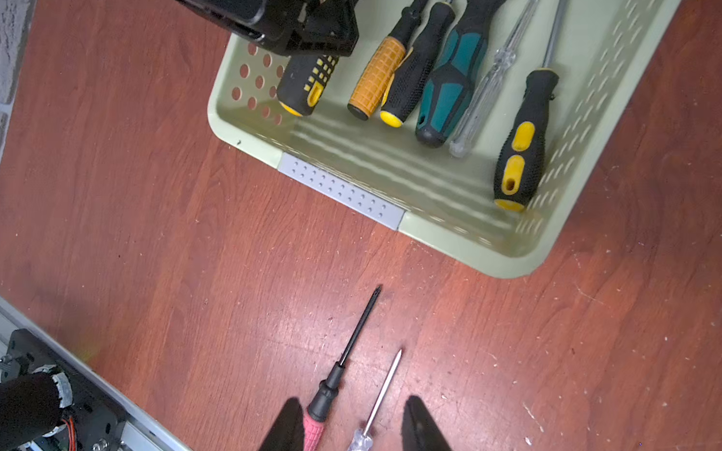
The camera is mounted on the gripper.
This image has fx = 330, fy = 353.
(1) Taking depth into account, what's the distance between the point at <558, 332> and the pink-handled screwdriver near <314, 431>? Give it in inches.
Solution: 7.3 in
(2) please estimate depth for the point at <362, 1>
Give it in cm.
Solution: 25.9 cm
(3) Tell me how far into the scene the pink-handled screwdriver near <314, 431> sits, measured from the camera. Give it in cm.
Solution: 24.7 cm
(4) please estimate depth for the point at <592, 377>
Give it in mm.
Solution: 206 mm
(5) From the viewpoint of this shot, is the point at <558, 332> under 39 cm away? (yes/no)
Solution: Yes
